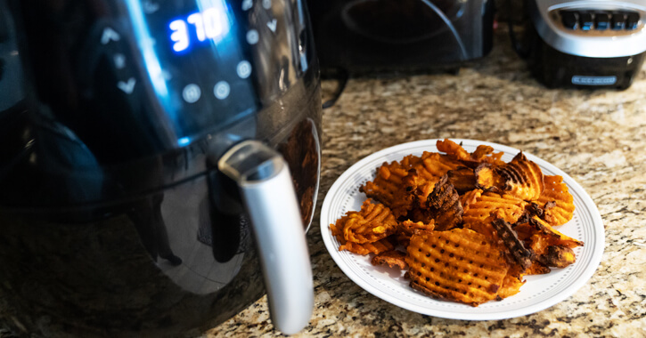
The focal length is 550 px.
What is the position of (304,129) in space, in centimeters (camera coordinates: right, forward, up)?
(-2, 53, 4)

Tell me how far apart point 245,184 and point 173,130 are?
0.22 feet

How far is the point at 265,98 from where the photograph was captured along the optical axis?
0.46 metres

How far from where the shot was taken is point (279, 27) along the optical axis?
47 centimetres

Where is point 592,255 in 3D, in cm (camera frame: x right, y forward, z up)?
(31, 64, -10)

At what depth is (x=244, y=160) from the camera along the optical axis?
1.39 feet

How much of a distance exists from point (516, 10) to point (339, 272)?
0.86 metres

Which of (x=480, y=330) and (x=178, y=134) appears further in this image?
(x=480, y=330)

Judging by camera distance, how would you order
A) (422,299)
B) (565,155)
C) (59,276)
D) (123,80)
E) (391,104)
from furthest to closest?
(391,104), (565,155), (422,299), (59,276), (123,80)

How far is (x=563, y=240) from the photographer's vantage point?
638 millimetres

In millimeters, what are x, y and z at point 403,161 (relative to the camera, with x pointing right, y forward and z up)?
(115, 796, 11)

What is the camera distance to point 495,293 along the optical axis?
588mm

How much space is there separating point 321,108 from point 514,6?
0.86 m

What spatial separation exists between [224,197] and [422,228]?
0.28 meters

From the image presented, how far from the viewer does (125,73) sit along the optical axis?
0.38 metres

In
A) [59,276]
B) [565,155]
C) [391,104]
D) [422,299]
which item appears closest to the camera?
[59,276]

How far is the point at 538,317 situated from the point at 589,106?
53 cm

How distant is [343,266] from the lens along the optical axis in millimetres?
638

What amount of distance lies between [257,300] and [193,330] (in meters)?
0.09

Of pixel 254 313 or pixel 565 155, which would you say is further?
pixel 565 155

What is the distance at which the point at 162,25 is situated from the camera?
15.1 inches

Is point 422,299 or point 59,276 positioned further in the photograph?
point 422,299

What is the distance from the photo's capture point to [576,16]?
3.16 ft
